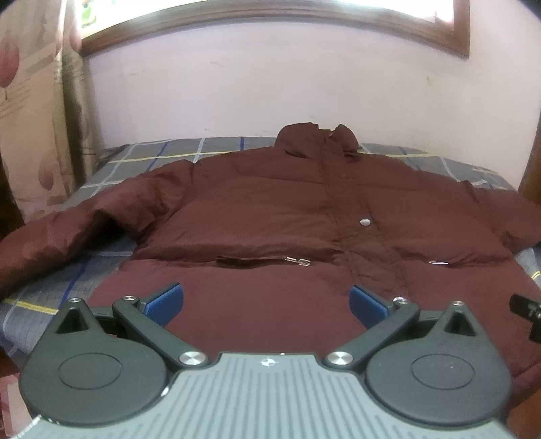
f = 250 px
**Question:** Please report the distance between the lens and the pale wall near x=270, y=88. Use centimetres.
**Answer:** 55.6

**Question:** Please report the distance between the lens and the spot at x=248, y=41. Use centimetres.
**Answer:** 47.4

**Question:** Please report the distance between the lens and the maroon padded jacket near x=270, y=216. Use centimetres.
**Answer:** 30.6

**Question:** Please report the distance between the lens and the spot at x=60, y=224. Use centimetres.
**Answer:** 25.8

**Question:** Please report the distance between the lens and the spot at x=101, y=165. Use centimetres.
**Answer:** 61.2

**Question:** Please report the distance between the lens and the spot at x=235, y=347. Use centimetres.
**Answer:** 15.7

